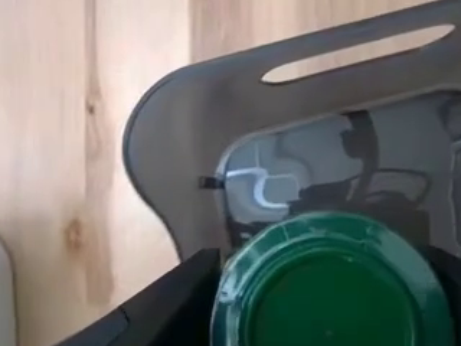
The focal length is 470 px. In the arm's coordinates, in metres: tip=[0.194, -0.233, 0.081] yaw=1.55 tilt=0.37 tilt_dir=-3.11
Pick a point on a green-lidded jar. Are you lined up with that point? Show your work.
Green-lidded jar: pixel (333, 333)
Going straight down, the gripper lands at: (312, 270)
Gap right in the picture ≈ 0.002 m
Gap up in the picture ≈ -0.006 m
Picture right, in the arm's axes = (cos(yaw), sin(yaw)) = (cos(1.55), sin(1.55)) = (0.021, 1.000)
Picture up, in the arm's axes = (-sin(yaw), cos(yaw)) = (-1.000, 0.021)
Move = gap right × picture right + gap up × picture up = 0.002 × (0.021, 1.000) + (-0.006) × (-1.000, 0.021) = (0.006, 0.002) m
Target = tip + move = (0.194, -0.233) + (0.006, 0.002) = (0.200, -0.231) m
Length of the move = √(0.006² + 0.002²) = 0.006 m
Lined up (within 0.02 m)? 0.006 < 0.02, so yes
